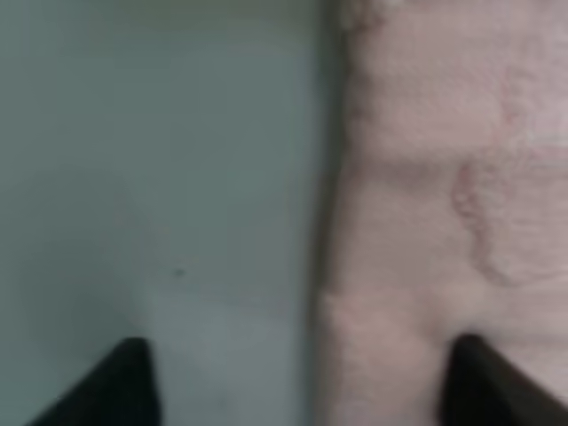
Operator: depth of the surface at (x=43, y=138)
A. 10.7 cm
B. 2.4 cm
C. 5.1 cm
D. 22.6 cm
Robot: A
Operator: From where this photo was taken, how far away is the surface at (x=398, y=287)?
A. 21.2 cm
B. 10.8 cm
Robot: B
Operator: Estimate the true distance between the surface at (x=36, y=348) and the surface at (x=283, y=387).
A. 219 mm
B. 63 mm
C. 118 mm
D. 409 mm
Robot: B
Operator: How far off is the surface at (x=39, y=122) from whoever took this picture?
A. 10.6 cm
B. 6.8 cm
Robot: A
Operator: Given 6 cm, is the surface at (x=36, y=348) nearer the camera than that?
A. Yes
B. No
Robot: B
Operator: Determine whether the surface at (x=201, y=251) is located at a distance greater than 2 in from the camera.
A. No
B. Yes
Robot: B
